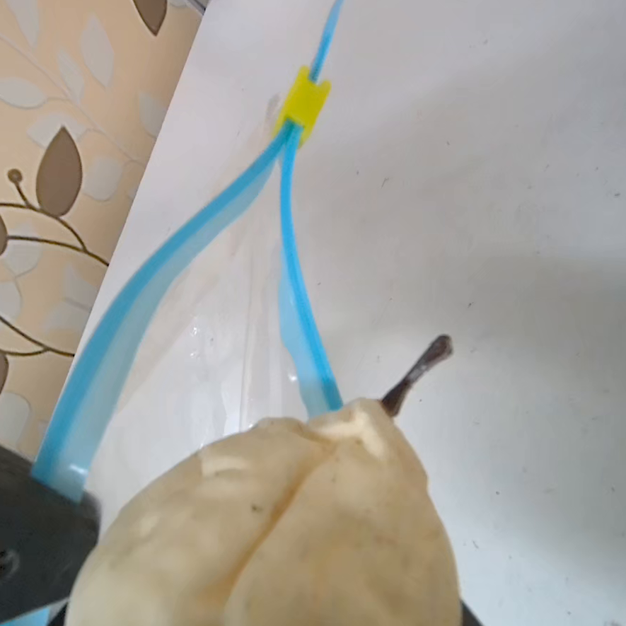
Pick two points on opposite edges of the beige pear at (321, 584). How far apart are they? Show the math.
Physical span ≈ 6.1 cm
Endpoints: (74, 584), (458, 584)
Apparent span = 458 - 74 = 384 px
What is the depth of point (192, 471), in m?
0.09
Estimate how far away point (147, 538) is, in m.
0.08
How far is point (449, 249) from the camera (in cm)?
25.1
